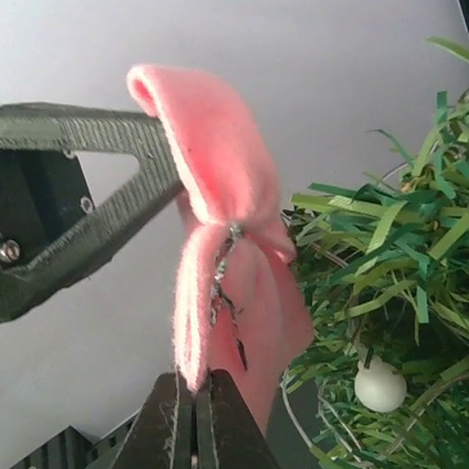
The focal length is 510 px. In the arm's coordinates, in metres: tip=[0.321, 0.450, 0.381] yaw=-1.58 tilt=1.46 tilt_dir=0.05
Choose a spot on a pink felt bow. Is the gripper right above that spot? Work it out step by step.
Pink felt bow: at (216, 181)
Spot straight below the gripper: (193, 397)
Gap right in the picture ~ 0.018 m
Gap up in the picture ~ 0.040 m
Picture right, in the arm's axes = (cos(yaw), sin(yaw)) = (cos(-1.58), sin(-1.58)) = (-0.009, -1.000)
Picture up, in the arm's axes = (-sin(yaw), cos(yaw)) = (1.000, -0.009)
Move = gap right * picture right + gap up * picture up = 0.018 * (-0.009, -1.000) + 0.040 * (1.000, -0.009) = (0.040, -0.018) m
Goal = tip + move = (0.321, 0.450) + (0.040, -0.018) = (0.361, 0.432) m
Distance to move = sqrt(0.040**2 + (-0.018)**2) = 0.044 m
Lined up (within 0.02 m)? 0.044 >= 0.02, so no
